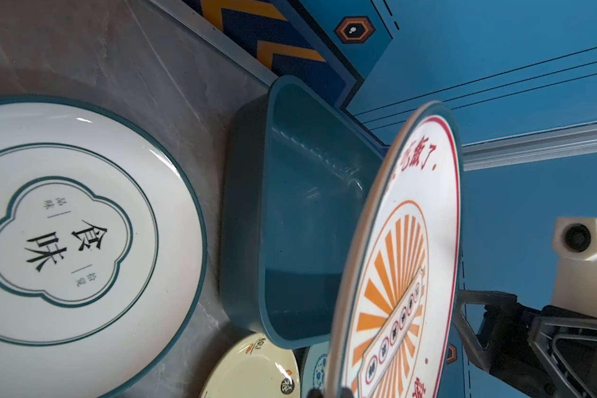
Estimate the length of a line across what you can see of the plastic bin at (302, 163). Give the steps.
Real span ≈ 24.0 cm
Edge pixels: (251, 329), (320, 99)
Span in the image = √((320 - 251)² + (329 - 99)²) = 240 px
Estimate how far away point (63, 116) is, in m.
0.20
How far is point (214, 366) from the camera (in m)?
0.29
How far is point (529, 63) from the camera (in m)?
0.43
